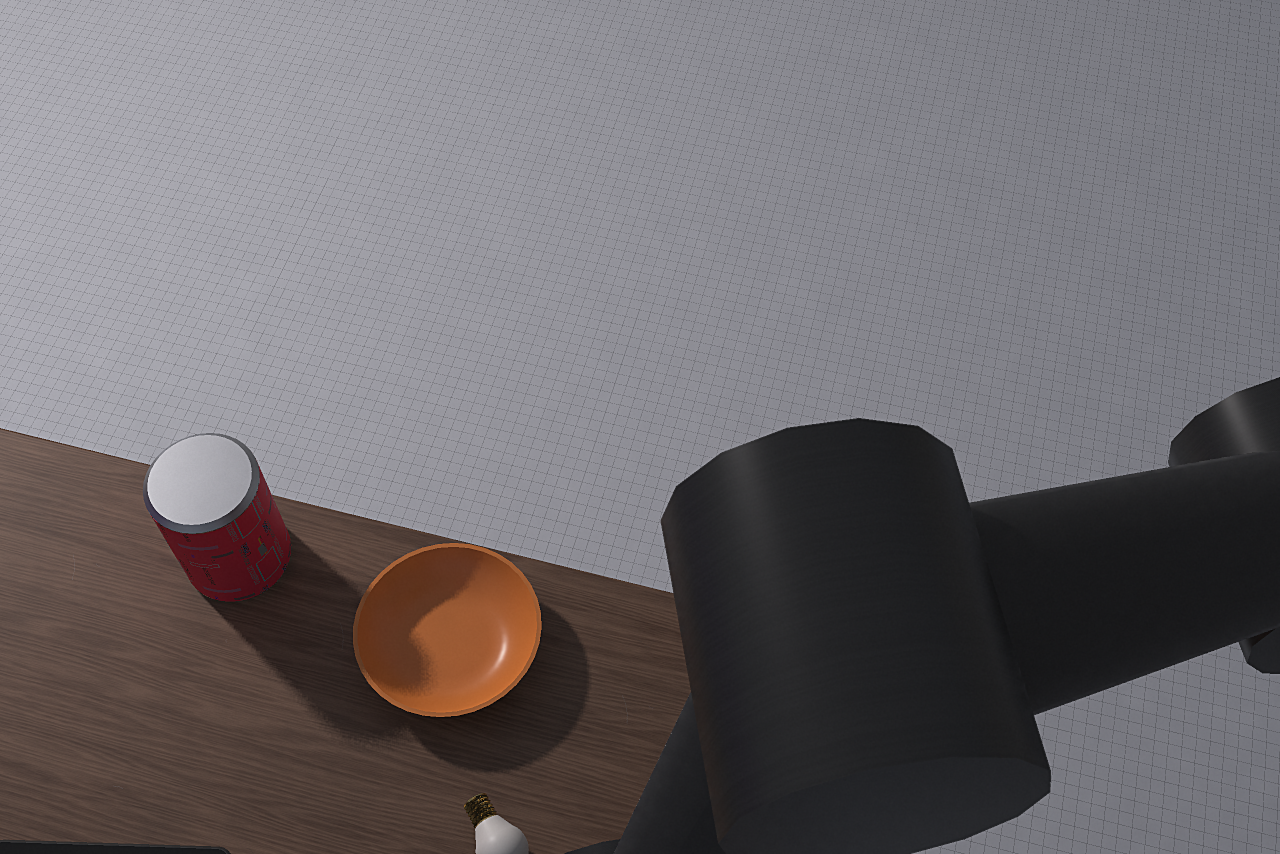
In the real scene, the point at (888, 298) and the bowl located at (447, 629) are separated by 51.7 inches, point to point.
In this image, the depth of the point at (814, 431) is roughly 17.4 inches.
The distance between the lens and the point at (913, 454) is 17.6 inches.
